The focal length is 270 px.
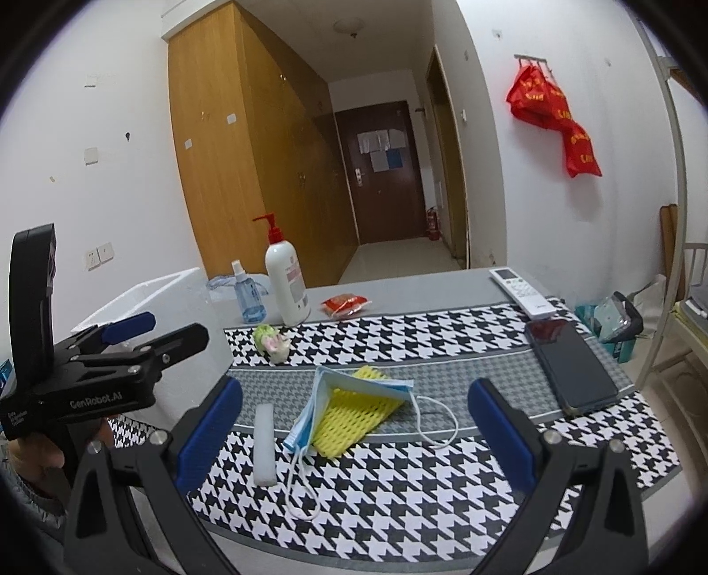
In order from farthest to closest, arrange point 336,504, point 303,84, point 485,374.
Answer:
point 303,84 → point 485,374 → point 336,504

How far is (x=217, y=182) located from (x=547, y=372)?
1.744 metres

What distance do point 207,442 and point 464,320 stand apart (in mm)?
383

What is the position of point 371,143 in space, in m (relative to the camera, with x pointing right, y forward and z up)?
(0.245, 3.334, 2.202)

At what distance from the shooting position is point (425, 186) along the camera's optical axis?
11.456ft

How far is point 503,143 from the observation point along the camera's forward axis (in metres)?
0.975

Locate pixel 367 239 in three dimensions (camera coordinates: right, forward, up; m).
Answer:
(0.188, 3.980, 0.911)

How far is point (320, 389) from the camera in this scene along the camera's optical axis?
0.247 m

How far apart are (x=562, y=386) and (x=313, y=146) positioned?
2.703 metres

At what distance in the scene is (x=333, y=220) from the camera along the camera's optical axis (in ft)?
9.226

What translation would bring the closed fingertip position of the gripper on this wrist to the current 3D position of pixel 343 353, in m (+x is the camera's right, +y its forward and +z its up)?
(-0.016, 0.244, -0.037)

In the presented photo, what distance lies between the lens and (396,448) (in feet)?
0.718

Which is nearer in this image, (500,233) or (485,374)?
(485,374)

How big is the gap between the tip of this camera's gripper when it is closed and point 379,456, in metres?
0.135

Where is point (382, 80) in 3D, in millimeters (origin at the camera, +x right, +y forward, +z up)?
(390, 2875, 3107)

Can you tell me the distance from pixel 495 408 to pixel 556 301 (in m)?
0.409

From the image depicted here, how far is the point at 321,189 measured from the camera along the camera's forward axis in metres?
2.472

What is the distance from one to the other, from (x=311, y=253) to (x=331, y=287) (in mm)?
1572

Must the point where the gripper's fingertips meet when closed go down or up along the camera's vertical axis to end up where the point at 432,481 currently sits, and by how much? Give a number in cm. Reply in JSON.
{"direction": "down", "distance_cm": 11.2}

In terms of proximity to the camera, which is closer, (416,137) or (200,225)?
(200,225)

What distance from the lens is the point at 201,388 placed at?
1.025 feet

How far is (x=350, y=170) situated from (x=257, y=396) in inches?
149.68

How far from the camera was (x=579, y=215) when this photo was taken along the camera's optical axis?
1.017 meters

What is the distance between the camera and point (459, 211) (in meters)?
2.534

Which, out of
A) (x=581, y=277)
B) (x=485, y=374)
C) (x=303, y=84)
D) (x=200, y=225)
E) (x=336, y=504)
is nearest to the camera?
(x=336, y=504)

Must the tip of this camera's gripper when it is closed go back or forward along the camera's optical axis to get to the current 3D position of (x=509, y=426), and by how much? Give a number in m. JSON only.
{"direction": "back", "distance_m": 0.057}

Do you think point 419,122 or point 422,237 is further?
point 422,237
